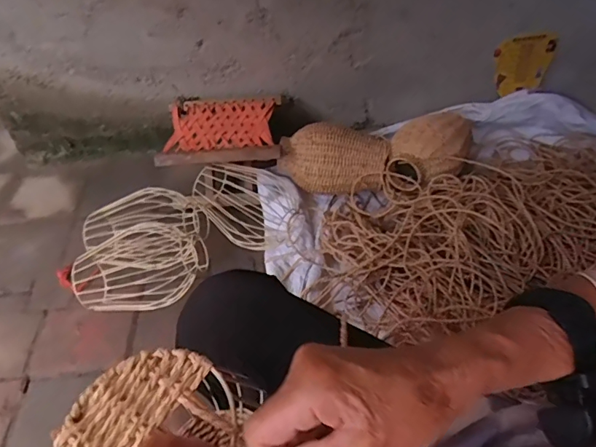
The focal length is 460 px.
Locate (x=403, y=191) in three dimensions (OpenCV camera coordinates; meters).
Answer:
(0.254, -0.077, 1.105)

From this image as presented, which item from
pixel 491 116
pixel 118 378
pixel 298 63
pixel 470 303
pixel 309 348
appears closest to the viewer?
pixel 309 348

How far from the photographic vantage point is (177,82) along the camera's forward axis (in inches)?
46.55

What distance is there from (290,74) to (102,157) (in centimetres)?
61.4

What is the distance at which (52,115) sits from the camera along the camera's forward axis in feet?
4.07

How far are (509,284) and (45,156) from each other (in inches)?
49.69

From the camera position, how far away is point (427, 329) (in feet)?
3.02

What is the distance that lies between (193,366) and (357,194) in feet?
3.07

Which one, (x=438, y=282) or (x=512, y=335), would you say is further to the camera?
(x=438, y=282)

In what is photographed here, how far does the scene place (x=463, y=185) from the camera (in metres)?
1.02

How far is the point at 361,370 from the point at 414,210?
833 mm

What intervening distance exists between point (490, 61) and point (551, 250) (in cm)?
57.2

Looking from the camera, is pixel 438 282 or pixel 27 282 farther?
pixel 27 282

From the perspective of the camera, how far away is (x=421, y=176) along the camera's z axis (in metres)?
1.09

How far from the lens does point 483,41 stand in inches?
45.81

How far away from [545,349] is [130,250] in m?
0.93

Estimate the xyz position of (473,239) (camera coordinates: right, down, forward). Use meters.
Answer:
(0.384, 0.034, 0.999)

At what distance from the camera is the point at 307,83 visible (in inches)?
48.47

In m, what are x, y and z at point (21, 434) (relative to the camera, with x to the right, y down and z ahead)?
(-0.518, 0.396, 0.902)

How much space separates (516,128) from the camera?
4.368ft

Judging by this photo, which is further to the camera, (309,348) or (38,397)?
(38,397)

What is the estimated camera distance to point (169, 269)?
42.32 inches

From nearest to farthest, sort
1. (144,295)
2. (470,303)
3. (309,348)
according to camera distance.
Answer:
(309,348), (470,303), (144,295)
